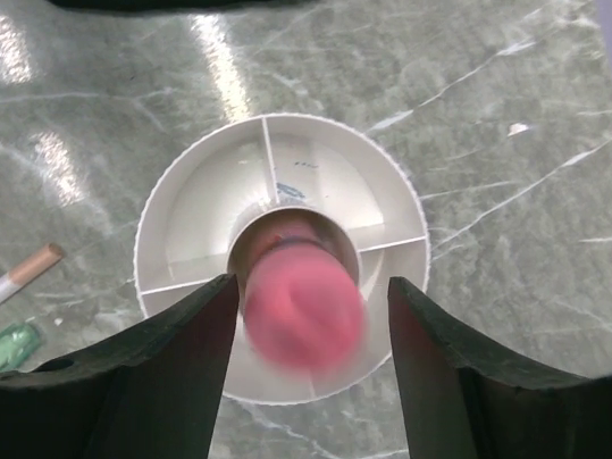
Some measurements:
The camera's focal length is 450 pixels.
In this image, the depth of pixel (52, 173) is roughly 295 millimetres.
In camera coordinates, pixel (48, 331) has a depth of 306 millimetres.
Of the pair pixel (169, 23) and pixel (136, 374), the one farther out is pixel (169, 23).
When pixel (267, 385) and pixel (489, 292) are compared by distance to the camera, the closer is pixel (267, 385).
In camera coordinates, pixel (28, 21) has a depth of 284 millimetres.
